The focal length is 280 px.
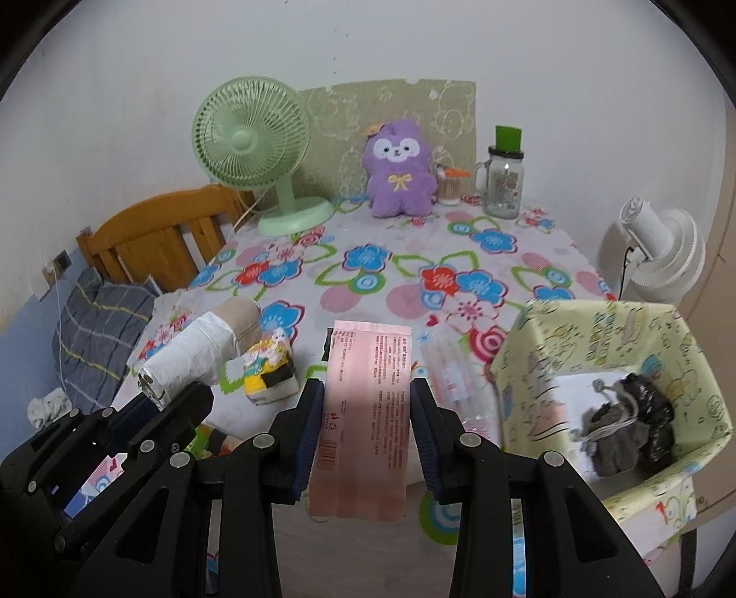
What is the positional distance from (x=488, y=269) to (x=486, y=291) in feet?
0.176

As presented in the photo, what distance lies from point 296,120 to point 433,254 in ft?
1.022

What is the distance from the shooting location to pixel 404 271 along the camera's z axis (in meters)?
0.392

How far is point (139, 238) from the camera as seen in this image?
0.725m

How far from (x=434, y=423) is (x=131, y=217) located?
41.53 inches

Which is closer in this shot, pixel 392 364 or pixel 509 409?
pixel 392 364

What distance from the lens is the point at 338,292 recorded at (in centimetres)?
37.6

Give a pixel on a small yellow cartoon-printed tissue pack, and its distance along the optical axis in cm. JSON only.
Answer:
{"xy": [269, 373], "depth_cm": 25.7}

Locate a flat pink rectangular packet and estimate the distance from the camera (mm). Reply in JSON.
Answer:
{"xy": [368, 405], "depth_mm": 115}

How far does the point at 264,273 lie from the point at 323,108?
0.408 m

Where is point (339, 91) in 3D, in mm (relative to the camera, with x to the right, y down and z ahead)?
(-58, -491, 478)

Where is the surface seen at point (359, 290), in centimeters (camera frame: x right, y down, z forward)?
(-0.9, -3.3, 37.3)

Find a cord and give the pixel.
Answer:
(620,428)

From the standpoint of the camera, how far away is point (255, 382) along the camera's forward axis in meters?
0.251

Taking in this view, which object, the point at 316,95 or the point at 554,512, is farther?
the point at 316,95

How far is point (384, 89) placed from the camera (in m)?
0.468

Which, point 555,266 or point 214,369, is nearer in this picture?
point 214,369

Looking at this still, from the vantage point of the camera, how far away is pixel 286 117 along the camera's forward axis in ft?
1.167

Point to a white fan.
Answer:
[657,253]

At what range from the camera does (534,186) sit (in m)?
0.564

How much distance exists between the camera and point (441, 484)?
65 millimetres
